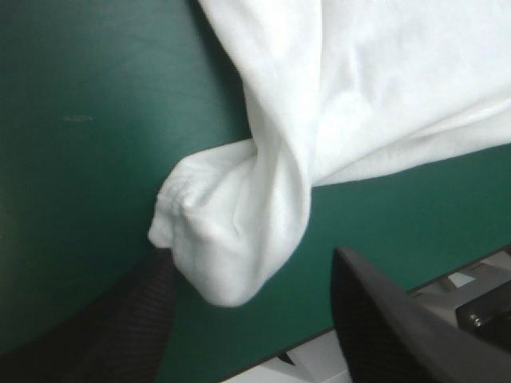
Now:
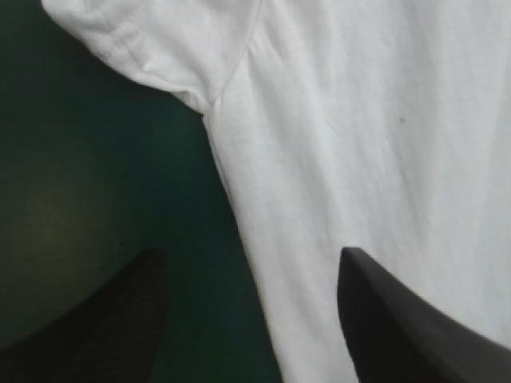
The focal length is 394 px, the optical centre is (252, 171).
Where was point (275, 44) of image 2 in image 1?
out of view
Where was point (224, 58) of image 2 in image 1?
out of view
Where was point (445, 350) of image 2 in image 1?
on the gripper
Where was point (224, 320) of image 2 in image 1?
out of view
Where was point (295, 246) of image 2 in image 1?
out of view
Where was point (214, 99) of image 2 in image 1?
out of view
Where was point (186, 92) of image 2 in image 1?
out of view
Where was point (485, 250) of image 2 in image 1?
out of view
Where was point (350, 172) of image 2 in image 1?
out of view
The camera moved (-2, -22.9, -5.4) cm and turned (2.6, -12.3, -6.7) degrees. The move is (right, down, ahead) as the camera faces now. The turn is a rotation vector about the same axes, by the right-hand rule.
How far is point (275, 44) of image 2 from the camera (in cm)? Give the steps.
In image 1: out of view, so can't triangulate
Depth ≈ 18.4 cm
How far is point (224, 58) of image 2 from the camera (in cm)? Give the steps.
In image 1: out of view, so can't triangulate
Depth ≈ 18.3 cm
